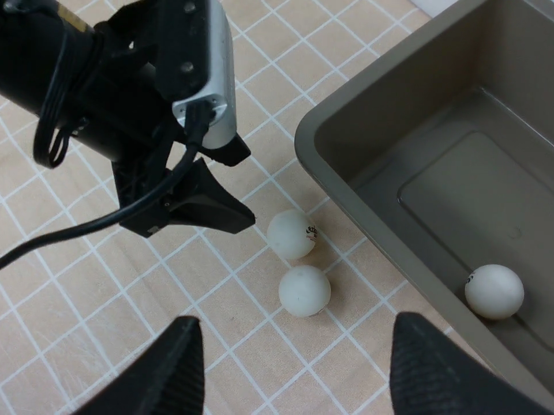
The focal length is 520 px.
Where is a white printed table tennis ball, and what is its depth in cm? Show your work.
Pixel: (493, 289)
Endpoints: (494, 264), (494, 319)
Apparent span = 319 - 264 = 55 px
Real span: about 3.9 cm
Depth = focal length * real span / apparent span = 520 * 3.9 / 55 = 36.9 cm
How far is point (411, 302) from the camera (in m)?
0.41
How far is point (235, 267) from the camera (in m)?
0.43
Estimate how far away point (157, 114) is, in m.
0.29
